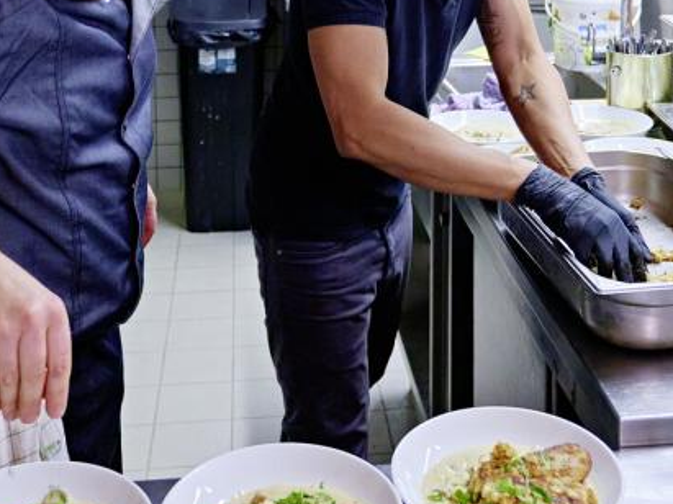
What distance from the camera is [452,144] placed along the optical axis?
2217mm

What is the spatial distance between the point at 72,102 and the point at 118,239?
26 cm

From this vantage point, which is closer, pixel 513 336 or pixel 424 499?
pixel 424 499

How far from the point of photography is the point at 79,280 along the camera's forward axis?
6.18ft

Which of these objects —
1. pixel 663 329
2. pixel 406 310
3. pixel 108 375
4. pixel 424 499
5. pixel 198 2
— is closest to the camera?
pixel 424 499

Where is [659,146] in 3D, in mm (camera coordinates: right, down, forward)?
(663, -218, 2622)

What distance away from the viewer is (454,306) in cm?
318

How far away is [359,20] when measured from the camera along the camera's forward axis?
89.1 inches

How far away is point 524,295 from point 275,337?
68 centimetres

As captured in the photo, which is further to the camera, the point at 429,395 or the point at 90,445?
the point at 429,395

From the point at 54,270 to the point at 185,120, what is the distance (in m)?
3.59

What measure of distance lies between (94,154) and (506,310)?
3.28ft

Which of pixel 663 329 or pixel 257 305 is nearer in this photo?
pixel 663 329

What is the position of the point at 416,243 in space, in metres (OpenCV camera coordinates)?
(0.24, -0.03, 3.87)

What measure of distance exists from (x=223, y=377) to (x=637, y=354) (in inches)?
94.8

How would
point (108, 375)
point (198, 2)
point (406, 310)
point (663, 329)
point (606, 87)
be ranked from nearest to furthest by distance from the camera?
point (663, 329)
point (108, 375)
point (606, 87)
point (406, 310)
point (198, 2)

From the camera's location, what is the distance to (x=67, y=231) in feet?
6.01

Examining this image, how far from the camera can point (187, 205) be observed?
553 cm

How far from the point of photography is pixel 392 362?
164 inches

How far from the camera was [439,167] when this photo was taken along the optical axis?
2.21 metres

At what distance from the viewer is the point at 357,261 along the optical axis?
2.59m

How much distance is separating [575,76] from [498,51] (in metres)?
1.03

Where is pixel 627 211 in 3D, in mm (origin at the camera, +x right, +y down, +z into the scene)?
(483, -67, 2121)
